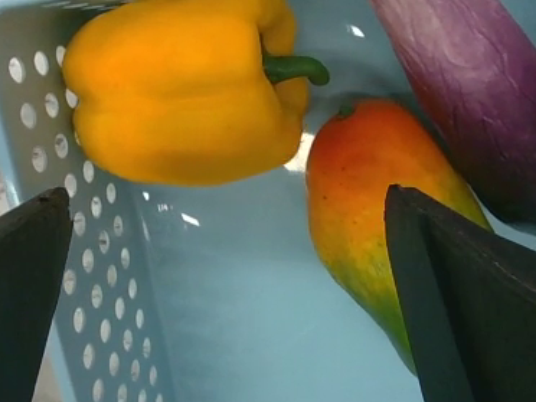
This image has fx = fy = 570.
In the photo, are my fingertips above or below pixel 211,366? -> Above.
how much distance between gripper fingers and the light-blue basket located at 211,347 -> About 15.3cm.
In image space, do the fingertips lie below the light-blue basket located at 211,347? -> No.
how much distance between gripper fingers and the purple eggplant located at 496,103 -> About 9.1cm.
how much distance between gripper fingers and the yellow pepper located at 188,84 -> About 4.6cm.
